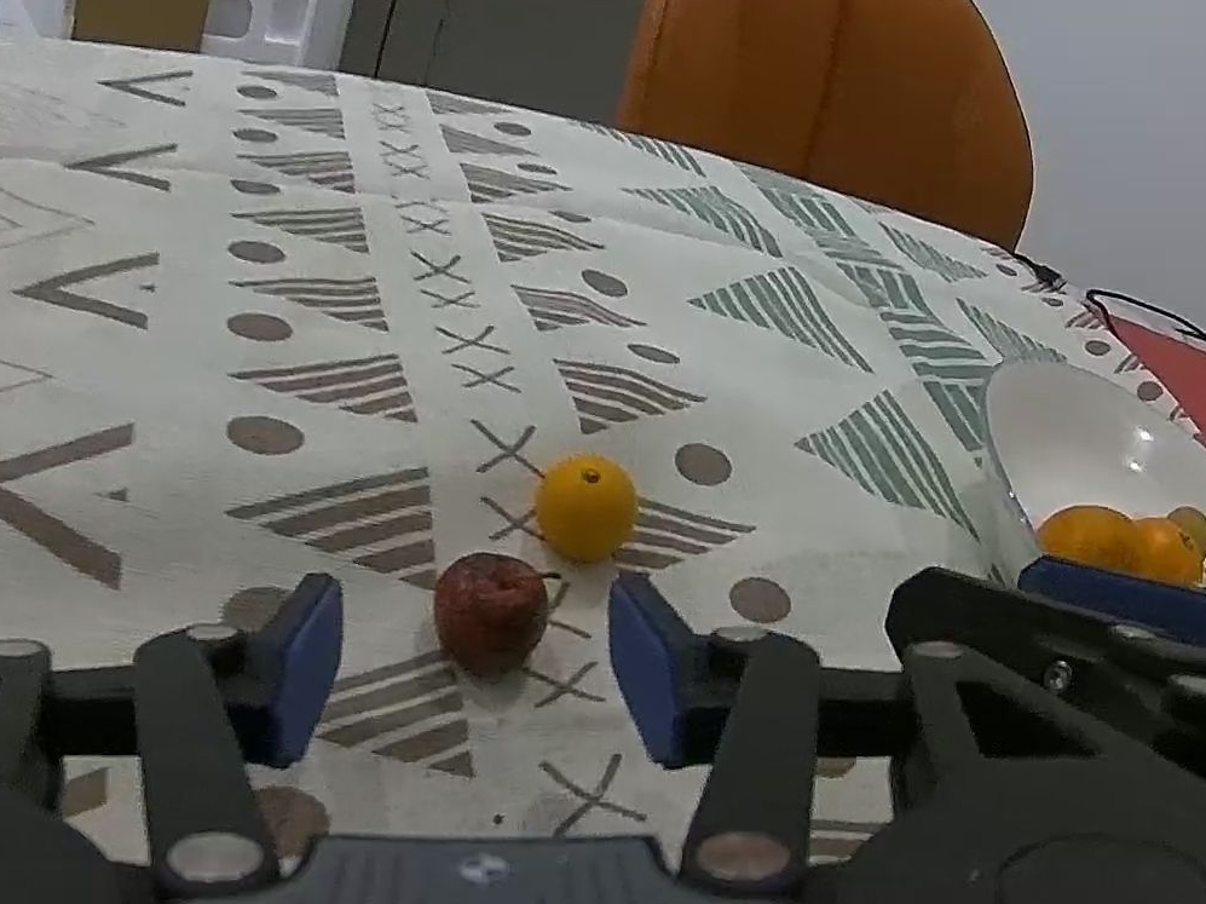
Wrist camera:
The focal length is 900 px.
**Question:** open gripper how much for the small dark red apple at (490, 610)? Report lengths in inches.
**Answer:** 1.0 in

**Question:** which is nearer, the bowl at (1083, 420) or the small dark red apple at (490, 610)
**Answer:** The small dark red apple

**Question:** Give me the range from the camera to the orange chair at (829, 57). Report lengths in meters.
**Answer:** 0.757 m

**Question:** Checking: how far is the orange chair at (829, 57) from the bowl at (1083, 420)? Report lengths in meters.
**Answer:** 0.548 m

